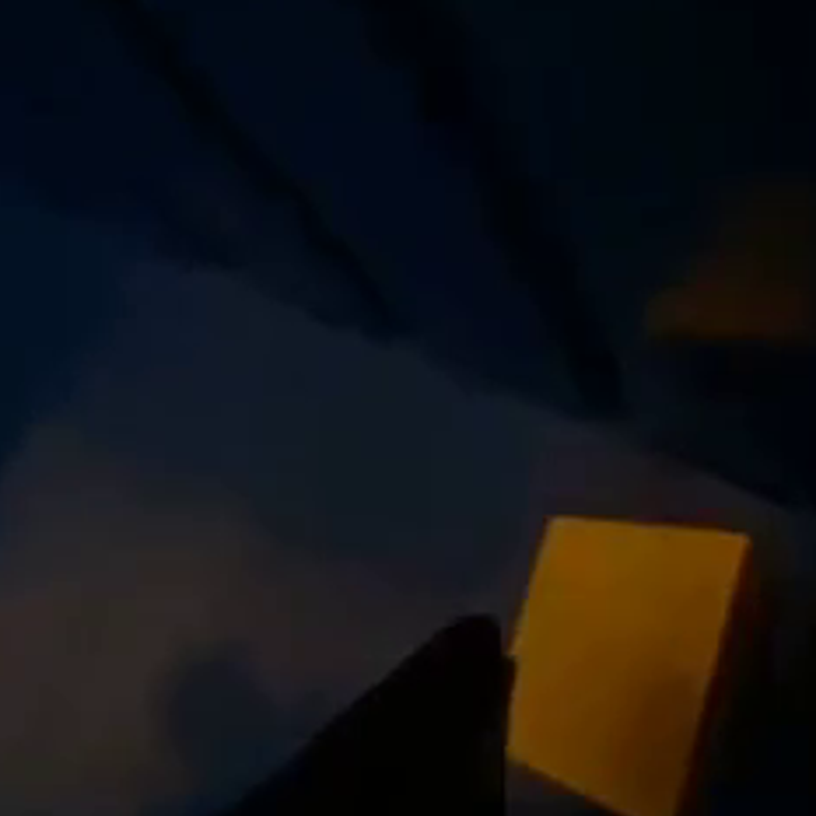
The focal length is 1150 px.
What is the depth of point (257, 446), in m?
0.166
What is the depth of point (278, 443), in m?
0.165
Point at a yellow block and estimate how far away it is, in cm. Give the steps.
Pixel: (635, 590)
Edges: (581, 793), (650, 525)
Span in pixels = √((650 − 581)² + (793 − 525)²) = 277 px
Real span ≈ 3.2 cm
Distance from the camera = focal length × real span / span in pixels = 1150 × 3.2 / 277 = 13.3 cm
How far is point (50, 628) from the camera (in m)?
0.165
